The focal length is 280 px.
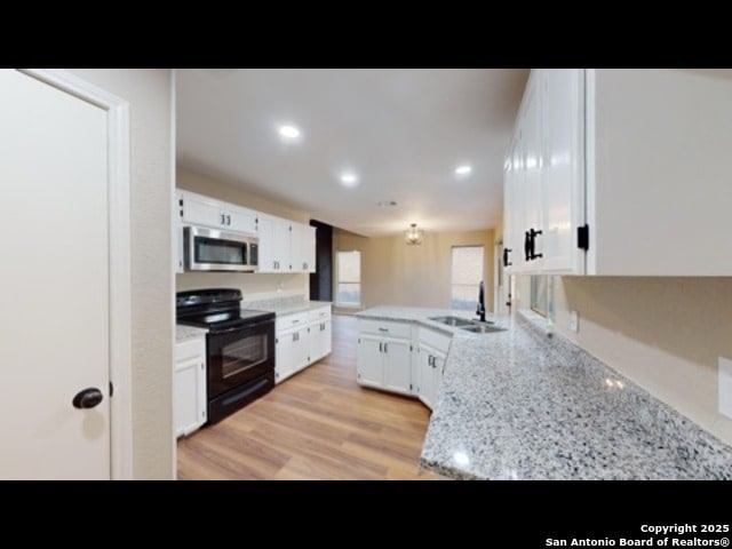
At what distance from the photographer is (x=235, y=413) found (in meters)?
2.66

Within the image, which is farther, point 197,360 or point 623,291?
point 197,360

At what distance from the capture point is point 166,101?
1186mm

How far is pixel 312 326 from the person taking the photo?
4051 mm

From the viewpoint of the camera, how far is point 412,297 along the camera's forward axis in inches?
299

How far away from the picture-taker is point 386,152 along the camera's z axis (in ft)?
8.03

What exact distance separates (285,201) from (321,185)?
3.32ft

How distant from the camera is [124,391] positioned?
1.04 metres

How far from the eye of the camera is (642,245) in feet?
1.97

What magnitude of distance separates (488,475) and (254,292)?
374 centimetres

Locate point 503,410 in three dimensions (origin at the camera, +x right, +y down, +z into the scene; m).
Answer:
(0.48, 0.47, 0.97)

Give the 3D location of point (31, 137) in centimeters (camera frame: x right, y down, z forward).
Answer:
(-101, -41, 84)

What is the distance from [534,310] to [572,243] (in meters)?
2.23

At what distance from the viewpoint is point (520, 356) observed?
1.60 meters

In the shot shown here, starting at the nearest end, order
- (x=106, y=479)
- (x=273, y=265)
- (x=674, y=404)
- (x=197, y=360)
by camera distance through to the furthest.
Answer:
(x=674, y=404), (x=106, y=479), (x=197, y=360), (x=273, y=265)

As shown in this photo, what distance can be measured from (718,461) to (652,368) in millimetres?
320

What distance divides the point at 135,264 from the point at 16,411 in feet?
1.74

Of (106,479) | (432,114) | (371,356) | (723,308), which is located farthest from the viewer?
(371,356)

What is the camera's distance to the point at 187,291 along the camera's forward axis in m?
2.93

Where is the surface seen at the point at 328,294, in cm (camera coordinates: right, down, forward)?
(-109, 59, 817)

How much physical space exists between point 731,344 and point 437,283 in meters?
6.72

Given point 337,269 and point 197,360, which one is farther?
point 337,269

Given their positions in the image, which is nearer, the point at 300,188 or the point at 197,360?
the point at 197,360
